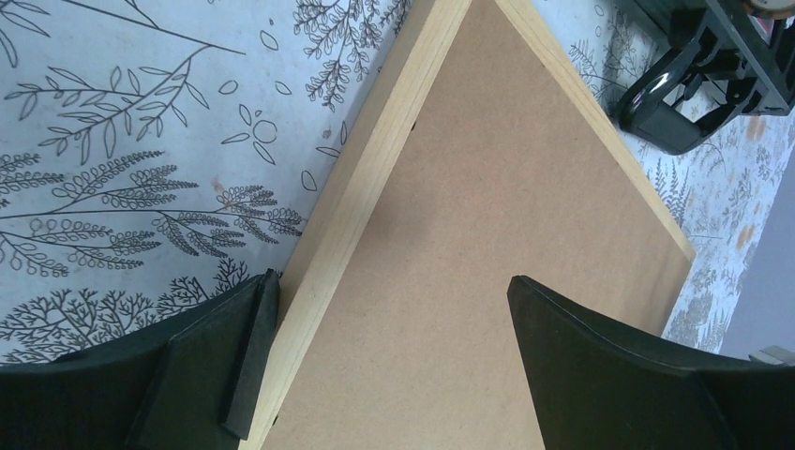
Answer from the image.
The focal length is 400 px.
Q1. With respect to the gripper, is the brown board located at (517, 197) located on the left or on the right? Answer in a sentence.
A1. To line up with the brown board, the gripper must shift right.

